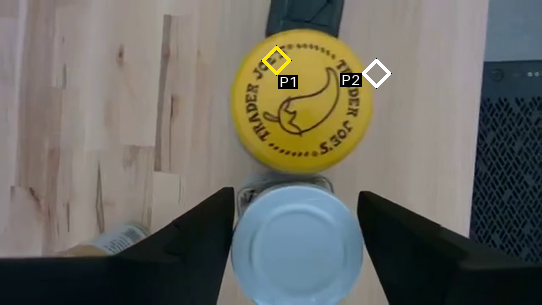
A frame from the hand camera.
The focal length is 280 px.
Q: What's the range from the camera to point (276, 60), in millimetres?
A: Roughly 91 mm.
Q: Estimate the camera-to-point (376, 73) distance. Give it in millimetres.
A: That's 200 mm.
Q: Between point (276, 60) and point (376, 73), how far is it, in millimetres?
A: It comes to 135 mm.
